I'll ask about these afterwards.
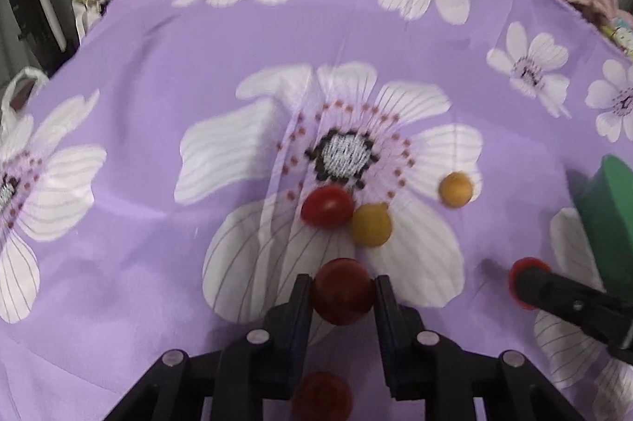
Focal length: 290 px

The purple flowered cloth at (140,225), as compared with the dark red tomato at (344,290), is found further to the left in the image.
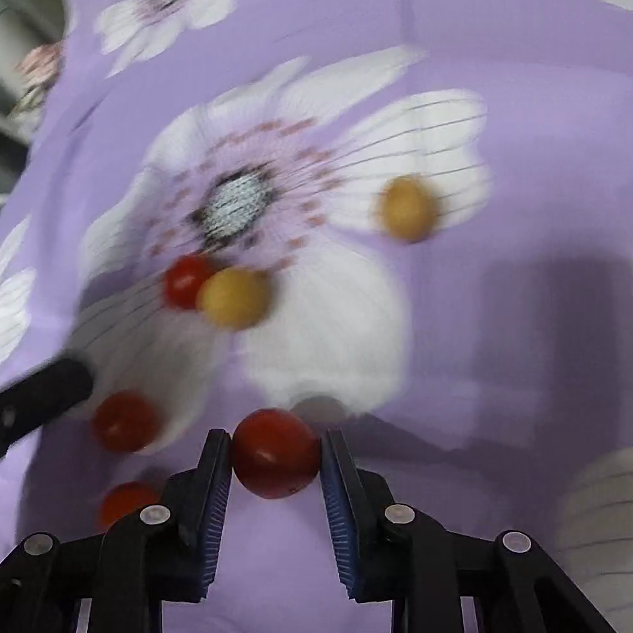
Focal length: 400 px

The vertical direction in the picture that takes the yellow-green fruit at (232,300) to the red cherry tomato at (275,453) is down.
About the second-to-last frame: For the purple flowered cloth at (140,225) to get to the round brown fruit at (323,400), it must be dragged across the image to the right.
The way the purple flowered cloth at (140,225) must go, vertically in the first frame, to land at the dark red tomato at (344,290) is down.
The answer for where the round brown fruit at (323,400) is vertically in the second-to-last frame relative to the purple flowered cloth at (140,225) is down.
